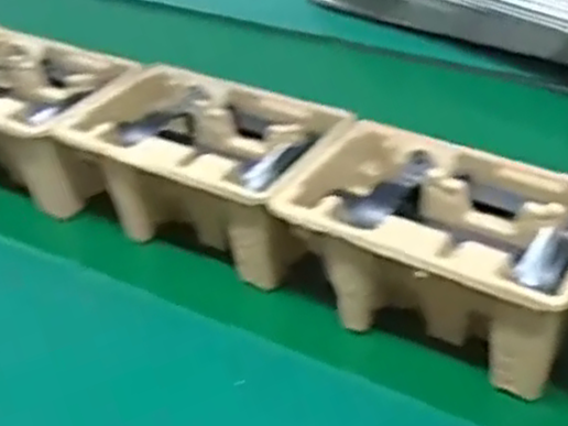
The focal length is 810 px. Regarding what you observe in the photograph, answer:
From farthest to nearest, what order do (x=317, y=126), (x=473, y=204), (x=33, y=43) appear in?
(x=33, y=43) > (x=317, y=126) > (x=473, y=204)

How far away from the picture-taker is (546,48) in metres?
0.94

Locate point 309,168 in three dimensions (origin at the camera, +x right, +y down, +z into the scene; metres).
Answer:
(0.021, -0.035, 0.639)

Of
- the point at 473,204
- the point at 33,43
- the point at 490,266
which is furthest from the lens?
the point at 33,43

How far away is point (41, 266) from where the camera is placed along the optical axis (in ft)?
2.51

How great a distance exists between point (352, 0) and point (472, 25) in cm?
18.7

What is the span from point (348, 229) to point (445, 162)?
12.8cm

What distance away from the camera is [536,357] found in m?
0.55

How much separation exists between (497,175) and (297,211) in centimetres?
16.3

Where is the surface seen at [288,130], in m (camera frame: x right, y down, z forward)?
(0.005, -0.071, 0.691)

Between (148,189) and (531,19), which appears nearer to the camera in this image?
(148,189)

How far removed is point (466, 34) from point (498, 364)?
0.58m

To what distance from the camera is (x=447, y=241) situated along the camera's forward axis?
21.82 inches

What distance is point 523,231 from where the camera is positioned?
0.59 metres

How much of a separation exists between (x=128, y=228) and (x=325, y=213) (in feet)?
0.77

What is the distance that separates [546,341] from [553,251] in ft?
0.21

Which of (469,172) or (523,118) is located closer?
(469,172)

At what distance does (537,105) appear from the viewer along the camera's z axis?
0.98m

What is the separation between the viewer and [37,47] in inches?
33.54

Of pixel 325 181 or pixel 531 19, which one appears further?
pixel 531 19

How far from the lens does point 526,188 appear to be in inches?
23.94

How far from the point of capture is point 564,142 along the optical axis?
98.9cm

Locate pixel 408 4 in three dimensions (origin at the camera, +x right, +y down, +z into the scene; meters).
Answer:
(0.168, -0.279, 1.068)
